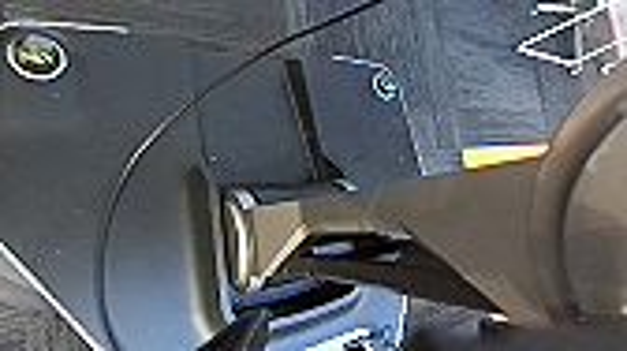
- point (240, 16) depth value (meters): 0.843
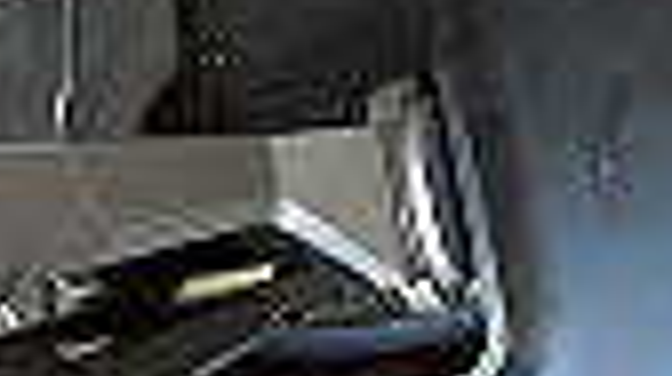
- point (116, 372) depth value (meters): 0.189
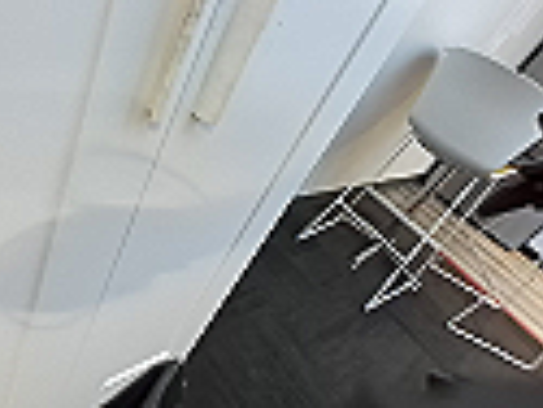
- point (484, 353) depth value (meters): 2.088
